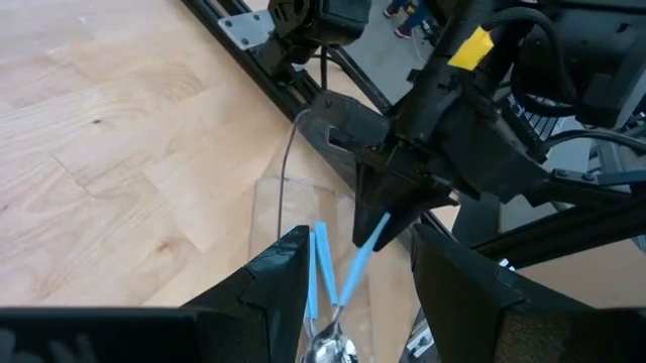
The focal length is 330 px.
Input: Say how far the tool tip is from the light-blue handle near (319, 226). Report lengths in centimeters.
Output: 26.3 cm.
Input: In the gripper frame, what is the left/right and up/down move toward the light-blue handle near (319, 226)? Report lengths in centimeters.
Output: Left by 1.8 cm, then down by 11.5 cm.
